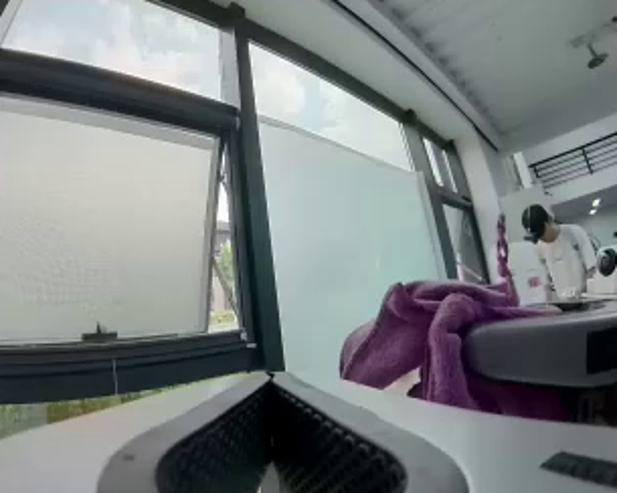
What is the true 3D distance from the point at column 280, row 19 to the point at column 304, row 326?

Around 148.7 centimetres, point to point.

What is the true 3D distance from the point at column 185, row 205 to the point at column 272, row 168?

Around 40.0 centimetres, point to point.

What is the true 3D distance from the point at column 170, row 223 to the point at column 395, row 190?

Around 148.2 centimetres, point to point.

